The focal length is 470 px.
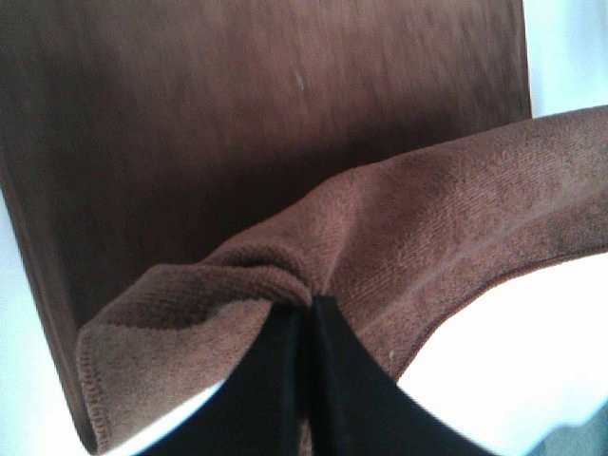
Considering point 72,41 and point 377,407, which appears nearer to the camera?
point 377,407

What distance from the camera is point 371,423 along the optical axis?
6.7 centimetres

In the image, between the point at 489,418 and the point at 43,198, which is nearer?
the point at 43,198

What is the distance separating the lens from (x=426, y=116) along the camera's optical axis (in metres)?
0.289

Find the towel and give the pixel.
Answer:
(398, 248)

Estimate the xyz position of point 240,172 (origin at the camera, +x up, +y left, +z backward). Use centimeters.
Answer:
(1.7, 2.9, -22.3)

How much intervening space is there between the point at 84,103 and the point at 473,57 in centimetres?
24.0

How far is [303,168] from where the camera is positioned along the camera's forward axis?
242 mm

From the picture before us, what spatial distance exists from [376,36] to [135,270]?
0.579ft

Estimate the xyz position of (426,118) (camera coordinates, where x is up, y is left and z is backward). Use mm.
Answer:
(55, -76, -289)

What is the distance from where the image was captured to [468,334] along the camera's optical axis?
1.073 ft

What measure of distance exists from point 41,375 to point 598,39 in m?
0.458

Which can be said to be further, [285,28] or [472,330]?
[472,330]

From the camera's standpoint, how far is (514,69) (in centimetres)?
33.4

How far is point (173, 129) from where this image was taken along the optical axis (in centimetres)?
20.4

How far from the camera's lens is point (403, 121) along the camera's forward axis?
0.278m

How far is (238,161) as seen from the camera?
0.222 metres

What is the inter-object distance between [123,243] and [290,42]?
4.88 inches
